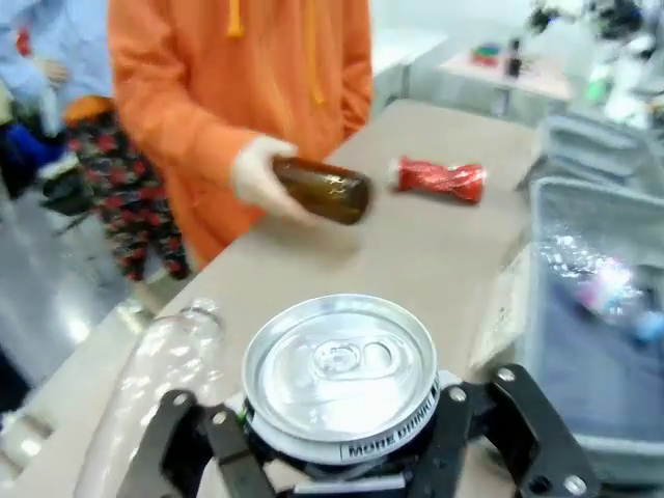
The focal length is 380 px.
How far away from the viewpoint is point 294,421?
0.096m

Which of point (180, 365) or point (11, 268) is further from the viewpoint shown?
point (11, 268)

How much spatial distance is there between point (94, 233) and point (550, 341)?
216.7 centimetres

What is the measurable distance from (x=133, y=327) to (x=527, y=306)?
142.5cm

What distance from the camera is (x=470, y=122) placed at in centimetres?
69.5

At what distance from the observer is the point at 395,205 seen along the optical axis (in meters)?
0.478

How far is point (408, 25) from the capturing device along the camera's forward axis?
281.2 centimetres

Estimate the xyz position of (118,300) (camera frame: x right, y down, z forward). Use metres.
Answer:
(-0.946, 0.202, 1.477)

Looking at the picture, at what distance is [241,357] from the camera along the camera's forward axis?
1.030 feet

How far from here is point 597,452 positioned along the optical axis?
0.151 m

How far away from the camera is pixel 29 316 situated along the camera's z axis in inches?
54.88

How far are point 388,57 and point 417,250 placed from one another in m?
1.051

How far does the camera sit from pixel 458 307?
349 millimetres

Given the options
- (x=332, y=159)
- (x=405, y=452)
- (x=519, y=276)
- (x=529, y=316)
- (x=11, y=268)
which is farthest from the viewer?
(x=11, y=268)

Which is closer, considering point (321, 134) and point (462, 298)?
point (462, 298)

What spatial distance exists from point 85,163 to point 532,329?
3.832 ft

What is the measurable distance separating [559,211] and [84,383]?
1458 mm

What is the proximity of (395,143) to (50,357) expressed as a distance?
158.1 centimetres

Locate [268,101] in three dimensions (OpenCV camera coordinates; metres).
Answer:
(-0.088, -0.212, 0.485)

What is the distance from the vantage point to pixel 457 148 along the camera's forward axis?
0.601 m

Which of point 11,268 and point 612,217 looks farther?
point 11,268

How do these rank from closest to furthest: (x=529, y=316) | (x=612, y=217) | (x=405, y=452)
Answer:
1. (x=405, y=452)
2. (x=529, y=316)
3. (x=612, y=217)

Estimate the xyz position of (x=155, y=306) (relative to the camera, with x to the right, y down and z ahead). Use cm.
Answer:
(-71.1, 20.7, 138.8)
